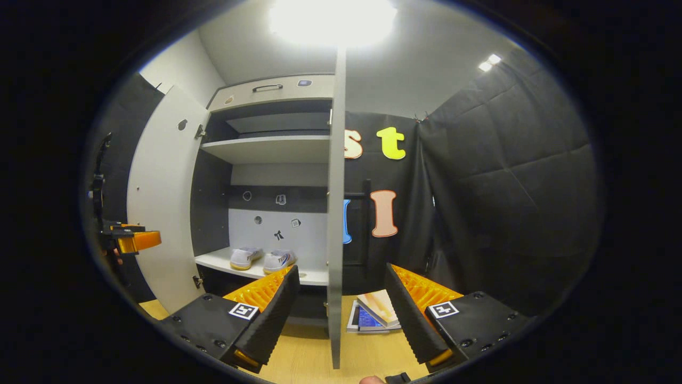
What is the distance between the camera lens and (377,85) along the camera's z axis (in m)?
1.160

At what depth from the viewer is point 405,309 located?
0.258 feet

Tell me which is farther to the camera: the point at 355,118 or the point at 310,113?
the point at 355,118

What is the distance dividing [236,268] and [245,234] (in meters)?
0.287

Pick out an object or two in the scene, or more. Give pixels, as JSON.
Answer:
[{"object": "wooden floor", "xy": [309, 352]}]

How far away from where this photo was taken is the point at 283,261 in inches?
18.16

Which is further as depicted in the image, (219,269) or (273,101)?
(273,101)

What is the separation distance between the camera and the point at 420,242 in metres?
0.980

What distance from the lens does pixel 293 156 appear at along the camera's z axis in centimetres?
60.8

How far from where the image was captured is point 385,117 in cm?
113.4

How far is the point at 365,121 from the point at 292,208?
0.875 m

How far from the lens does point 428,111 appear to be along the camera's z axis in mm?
1095

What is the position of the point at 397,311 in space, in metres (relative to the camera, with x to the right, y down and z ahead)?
(0.039, 0.093, 0.090)

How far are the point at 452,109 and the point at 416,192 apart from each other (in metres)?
0.660

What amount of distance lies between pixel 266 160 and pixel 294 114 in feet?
0.795

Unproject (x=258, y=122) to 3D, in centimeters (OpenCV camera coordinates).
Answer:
(-33.8, -33.3, 56.9)

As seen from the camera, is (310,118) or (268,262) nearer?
(268,262)

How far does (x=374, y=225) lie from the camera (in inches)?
39.41
